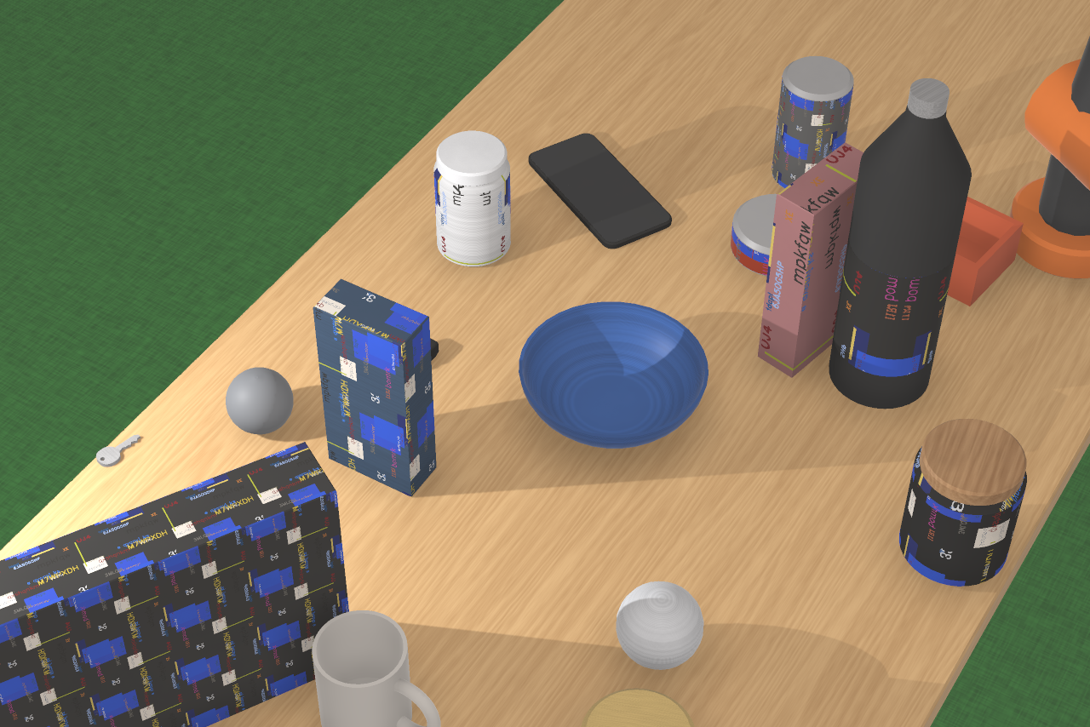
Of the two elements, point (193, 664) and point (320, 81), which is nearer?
point (193, 664)

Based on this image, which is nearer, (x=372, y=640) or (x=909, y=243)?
(x=372, y=640)

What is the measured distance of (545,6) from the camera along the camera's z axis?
347.0cm

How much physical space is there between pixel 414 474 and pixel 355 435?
5.8cm

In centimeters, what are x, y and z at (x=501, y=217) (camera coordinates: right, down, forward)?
(-3.9, -13.2, 181.9)

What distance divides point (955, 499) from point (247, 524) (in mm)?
537

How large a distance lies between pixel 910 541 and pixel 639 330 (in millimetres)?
315

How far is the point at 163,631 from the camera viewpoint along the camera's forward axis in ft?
4.596

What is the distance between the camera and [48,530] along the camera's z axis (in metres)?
1.631

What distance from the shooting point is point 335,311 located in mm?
1556

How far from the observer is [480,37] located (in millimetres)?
3407

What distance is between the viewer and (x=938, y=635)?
156.3cm

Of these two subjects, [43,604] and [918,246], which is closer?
[43,604]

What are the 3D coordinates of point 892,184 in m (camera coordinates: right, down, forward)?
(0.271, -0.140, 1.567)

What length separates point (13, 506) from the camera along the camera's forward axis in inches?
105.37

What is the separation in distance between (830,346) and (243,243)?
1.454 m

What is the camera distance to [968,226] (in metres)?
1.869
